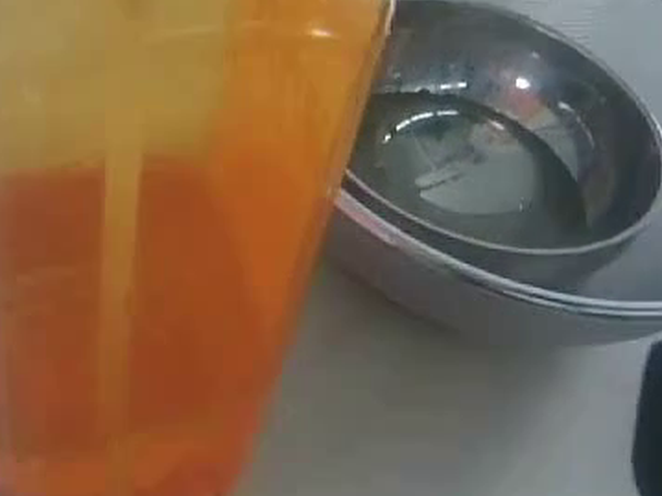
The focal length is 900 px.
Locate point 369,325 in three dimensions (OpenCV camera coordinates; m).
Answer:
(0.014, 0.029, 0.340)

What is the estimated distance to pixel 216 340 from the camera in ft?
0.66

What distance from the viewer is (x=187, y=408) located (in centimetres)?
21.8

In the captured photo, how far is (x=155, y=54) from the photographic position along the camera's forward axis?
0.461 ft

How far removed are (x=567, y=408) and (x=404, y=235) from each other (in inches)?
4.11

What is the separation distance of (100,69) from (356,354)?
20.7 centimetres

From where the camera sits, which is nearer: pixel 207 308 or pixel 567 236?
pixel 207 308

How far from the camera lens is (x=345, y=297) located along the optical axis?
1.135 feet

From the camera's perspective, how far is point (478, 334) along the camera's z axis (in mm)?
308

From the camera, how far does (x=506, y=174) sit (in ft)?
1.20

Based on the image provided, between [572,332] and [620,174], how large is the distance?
0.09m

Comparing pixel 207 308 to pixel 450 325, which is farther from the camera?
pixel 450 325

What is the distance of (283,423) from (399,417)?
41 mm

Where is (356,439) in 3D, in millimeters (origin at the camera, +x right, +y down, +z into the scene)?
(8, 63, 308)

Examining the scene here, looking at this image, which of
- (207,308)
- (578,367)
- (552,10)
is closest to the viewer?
(207,308)

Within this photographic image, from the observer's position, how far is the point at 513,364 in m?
0.34

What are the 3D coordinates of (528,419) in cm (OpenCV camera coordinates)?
(6.9, 6.0, 32.7)

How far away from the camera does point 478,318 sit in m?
0.29

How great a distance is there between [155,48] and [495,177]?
24.3 centimetres

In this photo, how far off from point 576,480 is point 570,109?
0.15 metres

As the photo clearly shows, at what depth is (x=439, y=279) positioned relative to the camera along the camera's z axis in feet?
0.91

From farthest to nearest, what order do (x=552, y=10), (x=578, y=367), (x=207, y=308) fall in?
(x=552, y=10), (x=578, y=367), (x=207, y=308)

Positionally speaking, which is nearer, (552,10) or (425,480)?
(425,480)
